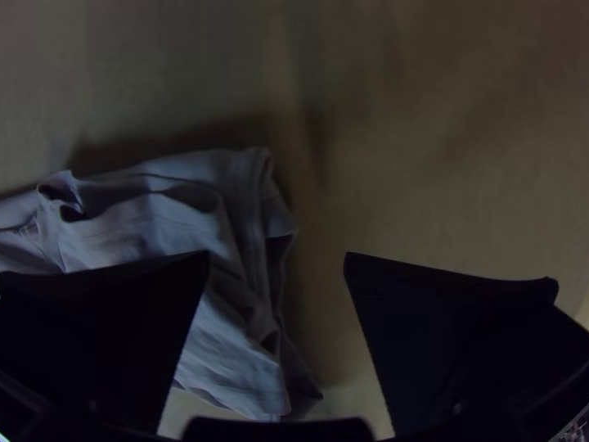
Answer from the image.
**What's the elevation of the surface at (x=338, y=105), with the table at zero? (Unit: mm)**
0 mm

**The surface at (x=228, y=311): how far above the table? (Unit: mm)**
44 mm

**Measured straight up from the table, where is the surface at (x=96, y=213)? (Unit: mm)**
32 mm

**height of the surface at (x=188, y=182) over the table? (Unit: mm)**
28 mm

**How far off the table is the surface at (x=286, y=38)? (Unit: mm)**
0 mm

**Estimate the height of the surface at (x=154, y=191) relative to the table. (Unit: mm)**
31 mm

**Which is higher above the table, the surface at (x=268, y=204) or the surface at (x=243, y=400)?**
the surface at (x=243, y=400)

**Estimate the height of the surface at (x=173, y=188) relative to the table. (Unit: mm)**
30 mm

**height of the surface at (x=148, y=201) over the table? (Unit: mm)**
33 mm

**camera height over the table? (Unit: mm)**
138 mm

